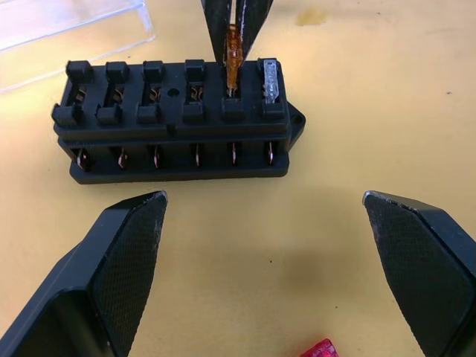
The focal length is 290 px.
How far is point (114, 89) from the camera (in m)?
0.115
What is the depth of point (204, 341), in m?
0.095
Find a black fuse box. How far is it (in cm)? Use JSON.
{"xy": [152, 120], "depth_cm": 10.4}
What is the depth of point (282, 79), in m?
0.112
